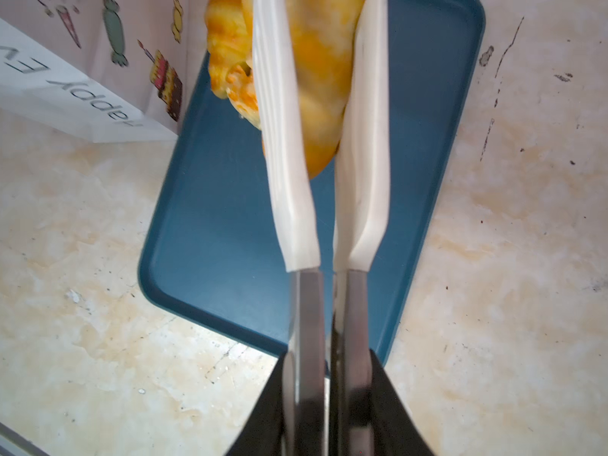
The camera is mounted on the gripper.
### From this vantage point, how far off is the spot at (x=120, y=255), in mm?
Estimated at 303 mm.

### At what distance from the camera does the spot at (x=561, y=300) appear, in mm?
Close to 221 mm.

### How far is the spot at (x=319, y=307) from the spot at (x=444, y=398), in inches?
Estimated: 10 in.

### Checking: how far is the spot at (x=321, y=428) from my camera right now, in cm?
It's 6 cm away.

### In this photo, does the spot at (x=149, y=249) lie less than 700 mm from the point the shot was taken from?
Yes.

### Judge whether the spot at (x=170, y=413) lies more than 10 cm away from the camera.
Yes.

